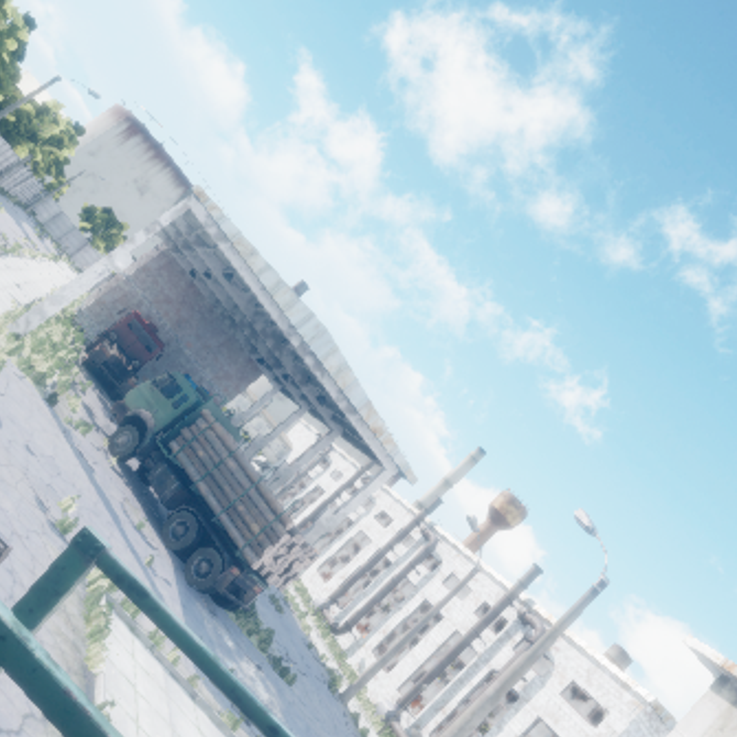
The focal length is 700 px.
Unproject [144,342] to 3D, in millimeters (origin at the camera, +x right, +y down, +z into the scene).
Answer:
(-14543, -1891, 44641)

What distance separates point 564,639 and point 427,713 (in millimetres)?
9026

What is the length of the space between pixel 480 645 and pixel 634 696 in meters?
10.3

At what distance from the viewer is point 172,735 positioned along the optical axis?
12.9 metres

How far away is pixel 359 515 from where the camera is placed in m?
66.2

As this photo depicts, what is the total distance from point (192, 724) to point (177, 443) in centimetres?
1183

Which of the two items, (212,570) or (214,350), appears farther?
(214,350)

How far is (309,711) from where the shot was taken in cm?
2610

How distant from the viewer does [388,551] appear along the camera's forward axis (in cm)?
5734

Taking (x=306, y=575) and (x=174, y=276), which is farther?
(x=306, y=575)

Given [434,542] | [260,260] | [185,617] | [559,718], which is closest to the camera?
[185,617]

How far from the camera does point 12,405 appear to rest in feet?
58.4

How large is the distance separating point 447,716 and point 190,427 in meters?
26.9

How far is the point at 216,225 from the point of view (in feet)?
82.3

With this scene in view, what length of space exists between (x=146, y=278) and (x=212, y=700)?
32.5 metres

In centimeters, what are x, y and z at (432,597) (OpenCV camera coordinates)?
(420, 1539, 5145)

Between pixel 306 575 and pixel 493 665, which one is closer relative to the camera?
pixel 493 665

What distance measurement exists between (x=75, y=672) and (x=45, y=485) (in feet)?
19.0

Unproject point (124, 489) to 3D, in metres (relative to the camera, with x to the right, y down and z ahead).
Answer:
(-8.11, 3.85, 23.41)

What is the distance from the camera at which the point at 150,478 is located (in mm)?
24206

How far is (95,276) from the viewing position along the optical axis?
940 inches

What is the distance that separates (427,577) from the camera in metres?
53.4

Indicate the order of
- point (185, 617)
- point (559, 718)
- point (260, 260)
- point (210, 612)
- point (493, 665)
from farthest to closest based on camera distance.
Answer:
point (493, 665) → point (559, 718) → point (260, 260) → point (210, 612) → point (185, 617)
